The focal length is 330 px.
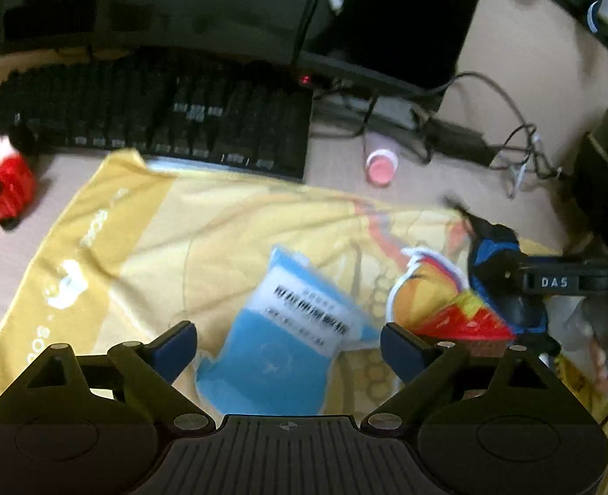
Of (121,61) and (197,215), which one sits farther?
(121,61)

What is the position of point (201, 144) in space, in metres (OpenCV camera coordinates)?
(-0.093, -0.095, 0.282)

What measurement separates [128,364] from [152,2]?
13.77 inches

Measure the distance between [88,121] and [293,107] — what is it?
0.700 feet

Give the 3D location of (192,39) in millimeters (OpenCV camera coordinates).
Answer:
(-113, -215, 280)

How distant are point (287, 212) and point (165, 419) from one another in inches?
9.05

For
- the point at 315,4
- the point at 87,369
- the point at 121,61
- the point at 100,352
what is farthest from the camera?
the point at 121,61

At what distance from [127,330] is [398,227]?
24.3cm

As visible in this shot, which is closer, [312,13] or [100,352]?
[100,352]

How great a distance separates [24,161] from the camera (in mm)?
204

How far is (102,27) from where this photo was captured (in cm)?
25.9

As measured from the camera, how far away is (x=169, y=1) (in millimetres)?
248

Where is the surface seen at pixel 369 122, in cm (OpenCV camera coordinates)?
(8.7, -16.2, 40.5)

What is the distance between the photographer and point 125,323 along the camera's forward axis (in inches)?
7.36

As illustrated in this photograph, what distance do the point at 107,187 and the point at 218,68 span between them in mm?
185

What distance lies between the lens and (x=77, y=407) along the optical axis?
54mm

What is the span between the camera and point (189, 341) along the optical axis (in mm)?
129

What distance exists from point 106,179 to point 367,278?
0.245 meters

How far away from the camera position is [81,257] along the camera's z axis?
0.207m

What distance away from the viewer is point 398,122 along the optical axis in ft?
1.356

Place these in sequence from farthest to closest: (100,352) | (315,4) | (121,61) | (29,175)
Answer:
(121,61)
(315,4)
(29,175)
(100,352)

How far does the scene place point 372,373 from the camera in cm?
20.9

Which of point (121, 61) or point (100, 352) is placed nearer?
point (100, 352)
